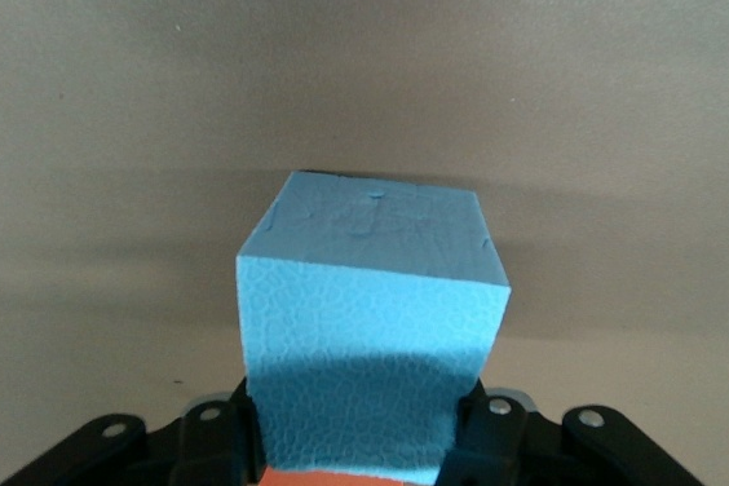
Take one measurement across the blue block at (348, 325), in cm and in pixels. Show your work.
Physical span: about 5.8 cm
Endpoints: (239, 315), (492, 340)
Apparent span = sqrt((492 - 239)^2 + (340 - 315)^2) = 254 px
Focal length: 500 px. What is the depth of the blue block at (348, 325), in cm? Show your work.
Depth = focal length * physical span / apparent span = 500 * 5.8 / 254 = 11.4 cm
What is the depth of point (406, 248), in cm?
11.7
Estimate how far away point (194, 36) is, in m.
0.147
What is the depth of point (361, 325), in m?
0.111
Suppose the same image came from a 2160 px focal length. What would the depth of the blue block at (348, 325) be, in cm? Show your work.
Depth = focal length * physical span / apparent span = 2160 * 5.8 / 254 = 49.3 cm
